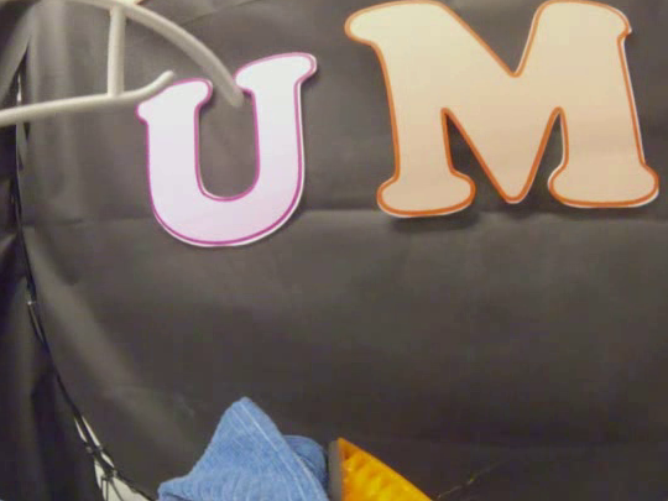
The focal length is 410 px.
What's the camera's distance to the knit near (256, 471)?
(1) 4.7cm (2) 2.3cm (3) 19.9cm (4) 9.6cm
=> (4)
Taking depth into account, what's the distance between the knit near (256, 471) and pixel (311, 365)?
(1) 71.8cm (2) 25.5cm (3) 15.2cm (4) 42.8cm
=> (4)
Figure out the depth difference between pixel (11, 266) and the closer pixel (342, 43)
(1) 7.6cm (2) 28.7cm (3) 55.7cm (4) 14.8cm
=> (4)
